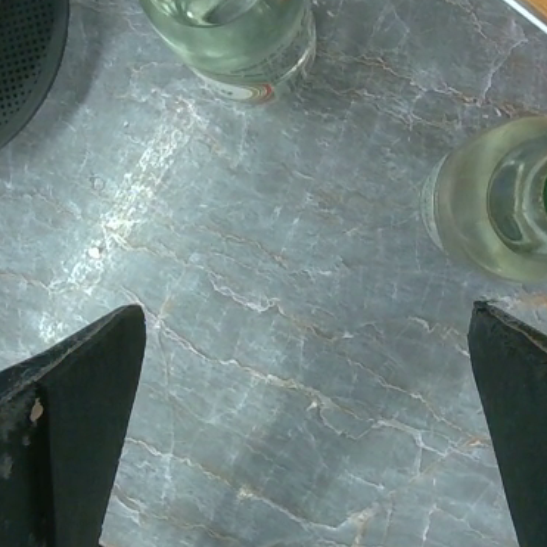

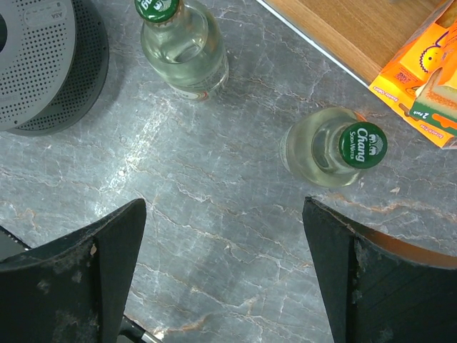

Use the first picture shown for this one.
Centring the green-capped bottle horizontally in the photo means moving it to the left.
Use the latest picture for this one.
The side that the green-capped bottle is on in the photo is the right.
